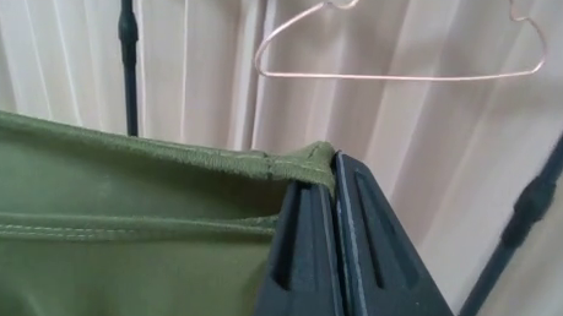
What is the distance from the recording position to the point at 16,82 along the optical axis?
133.0 centimetres

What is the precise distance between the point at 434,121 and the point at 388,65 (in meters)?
0.135

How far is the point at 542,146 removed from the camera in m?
0.656

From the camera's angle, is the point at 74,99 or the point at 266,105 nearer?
the point at 266,105

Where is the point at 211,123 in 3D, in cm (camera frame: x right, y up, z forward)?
(-16.5, 8.2, 97.4)

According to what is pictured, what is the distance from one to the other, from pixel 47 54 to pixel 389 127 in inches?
39.87

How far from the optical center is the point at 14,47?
1.250 meters

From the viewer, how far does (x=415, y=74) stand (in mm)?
715

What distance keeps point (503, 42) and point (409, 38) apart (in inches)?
5.88

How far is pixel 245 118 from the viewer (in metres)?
0.933

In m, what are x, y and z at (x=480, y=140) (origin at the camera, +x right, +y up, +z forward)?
(0.356, 0.032, 0.693)

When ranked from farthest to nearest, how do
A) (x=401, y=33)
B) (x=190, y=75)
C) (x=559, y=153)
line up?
(x=190, y=75) → (x=401, y=33) → (x=559, y=153)

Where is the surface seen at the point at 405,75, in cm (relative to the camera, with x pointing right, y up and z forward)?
(22.7, 15.0, 72.3)

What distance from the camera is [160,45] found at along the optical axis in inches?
39.11

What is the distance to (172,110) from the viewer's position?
1.088 metres

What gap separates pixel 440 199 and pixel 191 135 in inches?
23.85

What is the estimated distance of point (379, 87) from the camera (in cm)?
74.5

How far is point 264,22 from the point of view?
80.4cm

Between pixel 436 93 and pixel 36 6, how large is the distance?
1.072m

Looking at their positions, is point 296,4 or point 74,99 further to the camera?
point 74,99

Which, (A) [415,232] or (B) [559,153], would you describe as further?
(A) [415,232]

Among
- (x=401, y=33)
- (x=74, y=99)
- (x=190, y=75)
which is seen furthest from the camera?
(x=74, y=99)

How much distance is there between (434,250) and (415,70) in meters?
0.389
